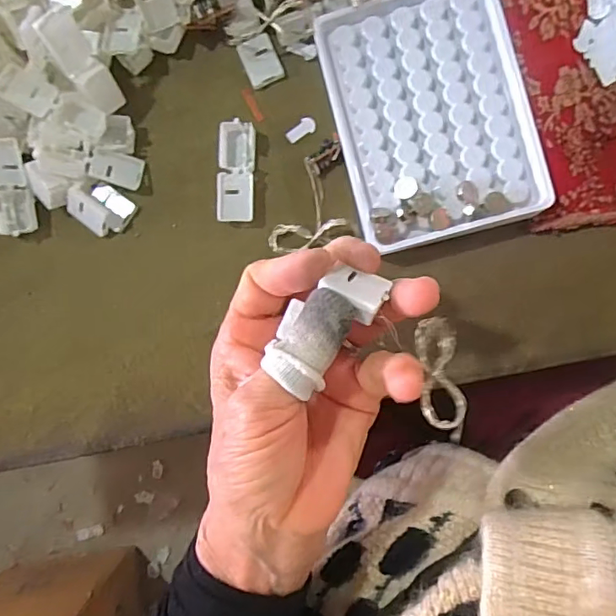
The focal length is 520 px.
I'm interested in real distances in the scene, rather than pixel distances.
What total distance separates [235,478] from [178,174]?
18.4cm

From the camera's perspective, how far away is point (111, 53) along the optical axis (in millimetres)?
296

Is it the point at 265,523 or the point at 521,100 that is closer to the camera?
the point at 265,523

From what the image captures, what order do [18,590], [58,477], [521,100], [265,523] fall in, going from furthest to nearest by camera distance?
1. [58,477]
2. [18,590]
3. [521,100]
4. [265,523]

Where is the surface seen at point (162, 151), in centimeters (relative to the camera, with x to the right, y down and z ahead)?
(-8.6, -9.3, 30.7)

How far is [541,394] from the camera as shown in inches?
15.55

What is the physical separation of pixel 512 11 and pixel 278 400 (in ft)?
0.784

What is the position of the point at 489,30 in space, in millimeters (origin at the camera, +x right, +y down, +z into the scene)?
(94, -144, 268)

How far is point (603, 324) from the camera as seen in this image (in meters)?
0.283

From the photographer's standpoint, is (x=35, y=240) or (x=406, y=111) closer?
(x=406, y=111)

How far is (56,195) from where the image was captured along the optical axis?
0.299 metres

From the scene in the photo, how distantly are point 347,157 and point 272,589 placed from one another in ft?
0.709

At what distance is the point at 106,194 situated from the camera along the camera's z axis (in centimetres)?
30.4

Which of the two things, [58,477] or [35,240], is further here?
[58,477]

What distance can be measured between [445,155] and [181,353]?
182mm

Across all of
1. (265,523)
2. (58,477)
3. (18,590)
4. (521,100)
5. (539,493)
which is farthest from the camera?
(58,477)

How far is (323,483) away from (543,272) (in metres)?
0.171

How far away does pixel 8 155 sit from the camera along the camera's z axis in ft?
0.963

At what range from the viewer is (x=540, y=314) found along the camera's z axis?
0.286m

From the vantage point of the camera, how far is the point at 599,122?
27.4cm

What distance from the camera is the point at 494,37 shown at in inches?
10.52

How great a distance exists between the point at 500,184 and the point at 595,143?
58 millimetres

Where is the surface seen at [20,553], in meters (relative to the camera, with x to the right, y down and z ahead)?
(-0.580, 0.497, 1.044)
